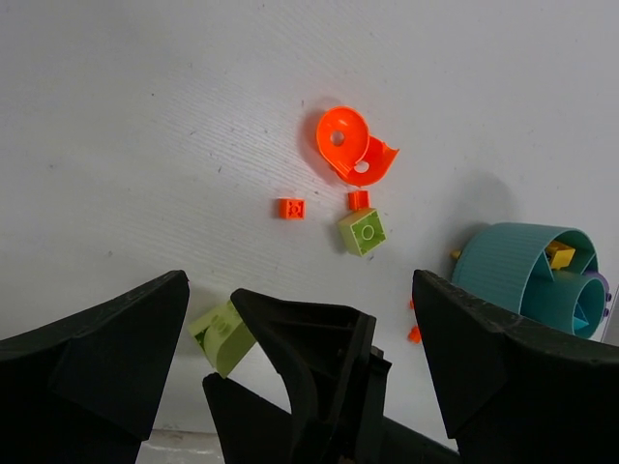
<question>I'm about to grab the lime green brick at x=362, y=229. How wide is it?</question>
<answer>Roughly 3.5 cm.</answer>
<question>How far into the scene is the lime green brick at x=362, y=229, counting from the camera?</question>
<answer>The depth is 32.5 cm.</answer>
